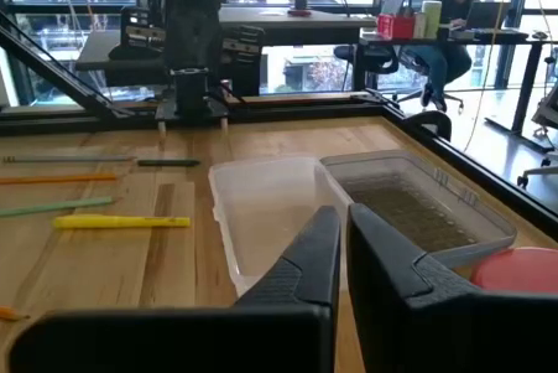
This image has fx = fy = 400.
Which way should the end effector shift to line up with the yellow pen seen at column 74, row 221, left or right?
left
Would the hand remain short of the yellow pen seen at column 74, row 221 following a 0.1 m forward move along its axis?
yep
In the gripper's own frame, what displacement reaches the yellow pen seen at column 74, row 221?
0.242 m left, 0.154 m down, 0.262 m forward
